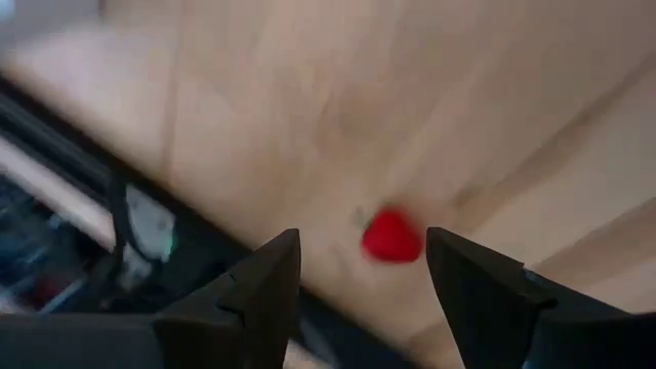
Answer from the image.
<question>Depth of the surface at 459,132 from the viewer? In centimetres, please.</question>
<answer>Roughly 16.0 cm.</answer>
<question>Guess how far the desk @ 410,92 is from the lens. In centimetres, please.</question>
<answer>Roughly 15.9 cm from the viewpoint.</answer>
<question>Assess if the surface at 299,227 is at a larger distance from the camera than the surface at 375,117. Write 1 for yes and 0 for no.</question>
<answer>1</answer>
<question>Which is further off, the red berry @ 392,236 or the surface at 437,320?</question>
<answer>The surface at 437,320 is further away.</answer>
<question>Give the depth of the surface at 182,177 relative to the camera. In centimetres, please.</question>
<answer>It's 27.0 cm away.</answer>
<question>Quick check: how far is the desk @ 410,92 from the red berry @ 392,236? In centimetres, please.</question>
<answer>I'd say 7.9 cm.</answer>
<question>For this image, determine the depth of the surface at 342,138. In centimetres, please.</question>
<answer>18.8 cm.</answer>
